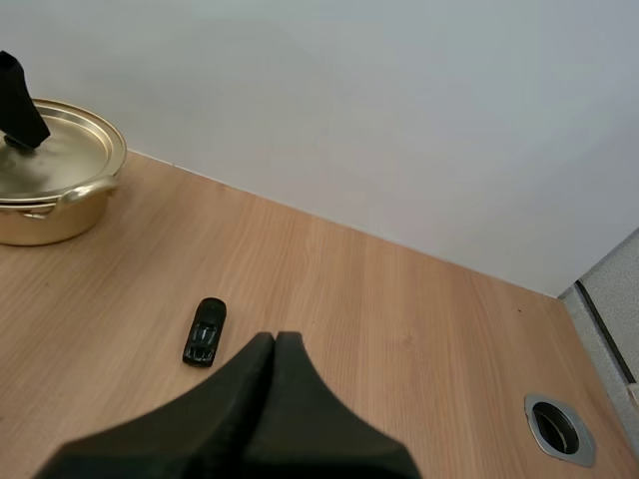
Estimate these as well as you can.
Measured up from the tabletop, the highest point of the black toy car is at 0.8in.
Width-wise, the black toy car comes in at 1.1in.
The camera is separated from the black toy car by 13.8in.
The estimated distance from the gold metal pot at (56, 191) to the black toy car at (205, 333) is 7.1in.
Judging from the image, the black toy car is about 2.6in long.
